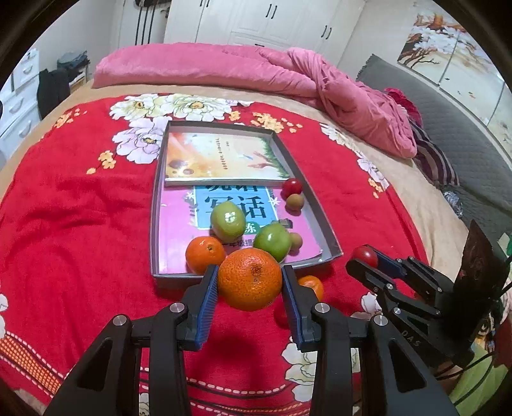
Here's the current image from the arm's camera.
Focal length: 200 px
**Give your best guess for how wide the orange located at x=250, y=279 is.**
The real width of the orange located at x=250, y=279 is roughly 3.6 cm.

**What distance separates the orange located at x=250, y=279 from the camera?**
Measured from the camera, the orange located at x=250, y=279 is 10.0 cm away.

